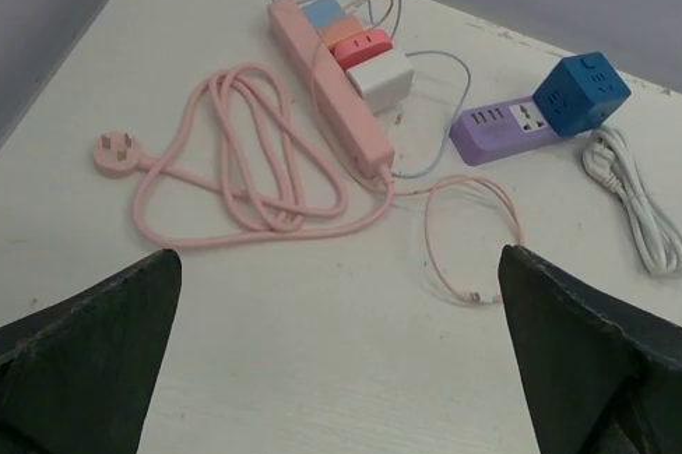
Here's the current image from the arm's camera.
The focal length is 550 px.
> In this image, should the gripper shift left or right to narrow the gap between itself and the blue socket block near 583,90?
right
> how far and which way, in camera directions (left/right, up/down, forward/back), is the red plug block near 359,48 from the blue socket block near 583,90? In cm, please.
left 21.4, up 3.6 and back 1.8
